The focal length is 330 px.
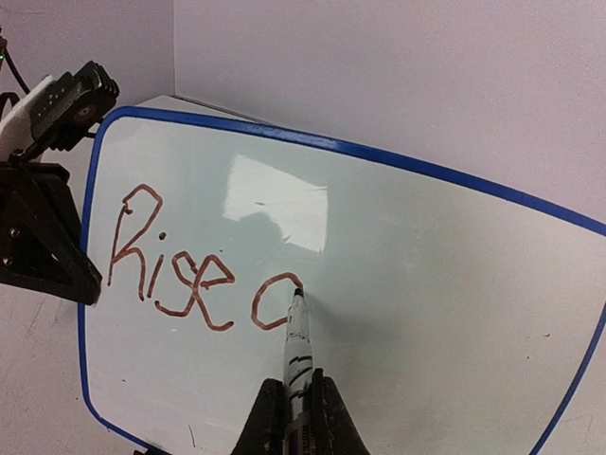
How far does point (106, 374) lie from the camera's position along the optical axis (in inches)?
6.59

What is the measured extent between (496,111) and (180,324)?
516 millimetres

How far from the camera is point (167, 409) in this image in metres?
0.163

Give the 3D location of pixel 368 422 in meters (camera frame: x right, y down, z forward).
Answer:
(0.037, 0.100, 0.144)

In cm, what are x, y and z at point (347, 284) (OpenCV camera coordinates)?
(2.2, 2.5, 14.0)

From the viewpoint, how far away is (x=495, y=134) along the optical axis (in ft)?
1.458

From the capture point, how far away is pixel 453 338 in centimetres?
13.4

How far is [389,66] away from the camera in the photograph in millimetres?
483

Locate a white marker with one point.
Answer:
[298, 342]

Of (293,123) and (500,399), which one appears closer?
(500,399)

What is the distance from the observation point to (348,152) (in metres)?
0.133

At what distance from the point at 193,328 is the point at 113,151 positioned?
0.101m

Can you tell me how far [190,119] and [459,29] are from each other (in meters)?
0.459

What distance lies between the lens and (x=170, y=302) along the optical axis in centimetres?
15.4

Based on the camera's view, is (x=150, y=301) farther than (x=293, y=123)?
No

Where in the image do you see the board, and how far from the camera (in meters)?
(454, 285), 0.132 meters

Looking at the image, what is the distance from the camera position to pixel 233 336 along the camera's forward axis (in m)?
0.151

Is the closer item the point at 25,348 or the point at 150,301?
the point at 150,301

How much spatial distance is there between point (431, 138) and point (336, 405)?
52.8 centimetres
